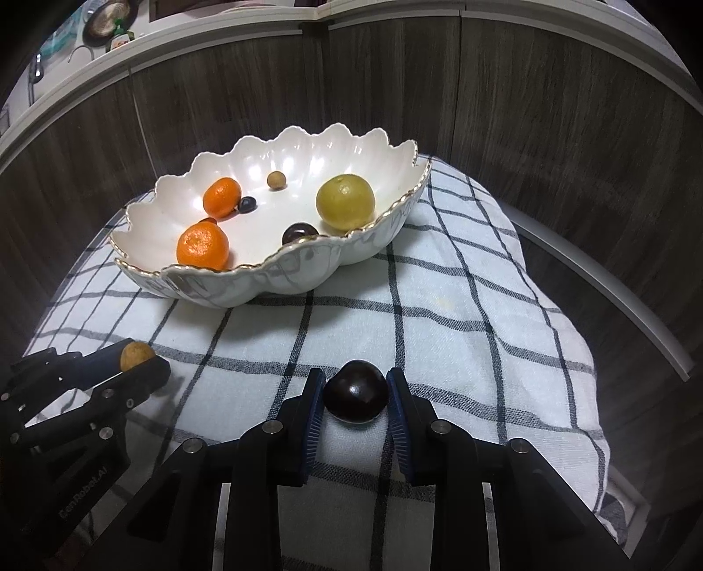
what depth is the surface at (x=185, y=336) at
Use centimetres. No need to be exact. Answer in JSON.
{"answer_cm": 17}
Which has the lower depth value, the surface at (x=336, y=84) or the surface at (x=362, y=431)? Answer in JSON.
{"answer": "surface at (x=362, y=431)"}
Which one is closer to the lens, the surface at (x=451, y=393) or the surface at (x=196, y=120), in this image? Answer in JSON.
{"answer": "surface at (x=451, y=393)"}
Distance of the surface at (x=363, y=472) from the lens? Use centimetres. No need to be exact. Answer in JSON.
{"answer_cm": 11}
